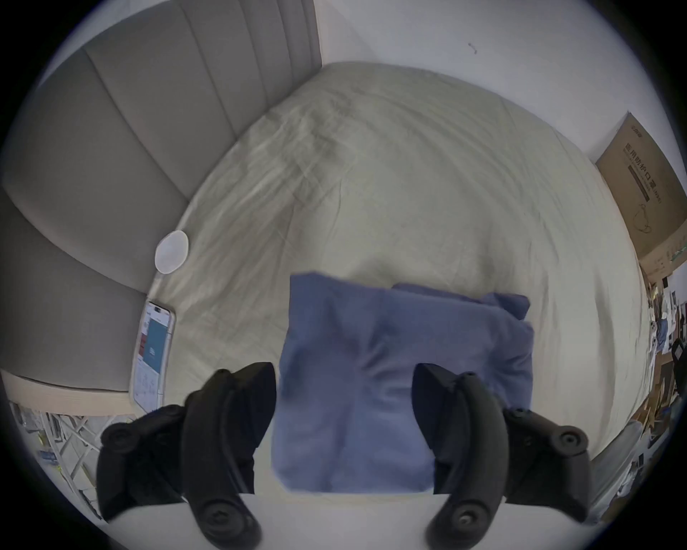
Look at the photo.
Q: Not the pixel distance, the real one: how far is the surface at (222, 192) from the surface at (199, 285)?
A: The distance is about 15.1 cm.
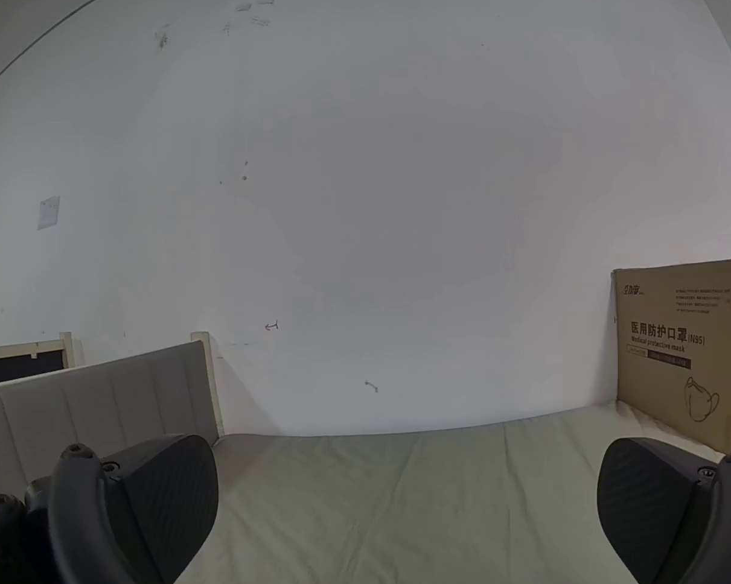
Q: Not the pixel distance, the real one: how far is the surface at (494, 108) from the surface at (570, 184)?
A: The distance is about 40.3 cm.
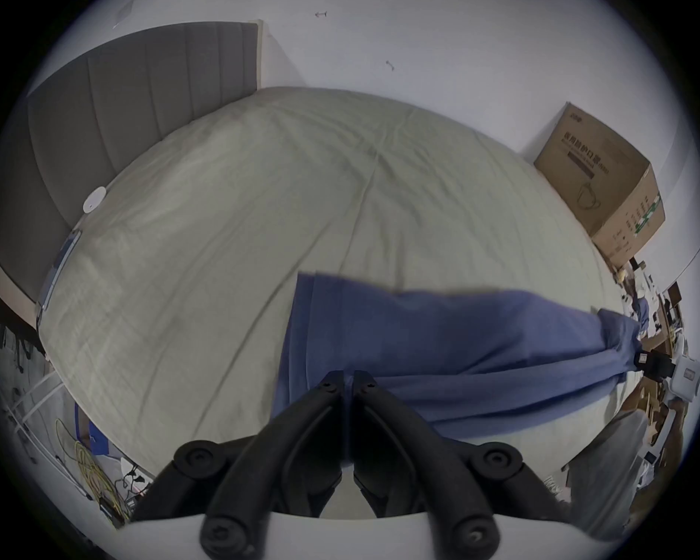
Q: Not the pixel distance, the real one: how far is the surface at (248, 119) from the surface at (172, 217)?
A: The distance is about 35.5 cm.
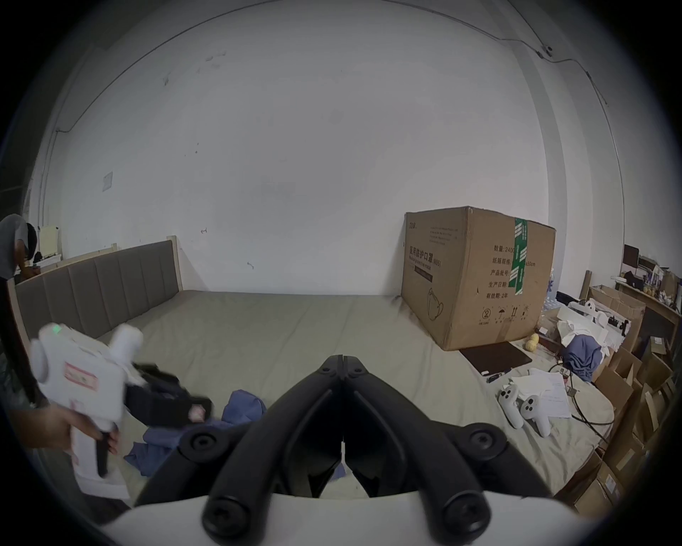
Q: Not the pixel distance, the real one: how far is the surface at (367, 135) from the surface at (423, 395)?
A: The distance is about 124.3 cm.
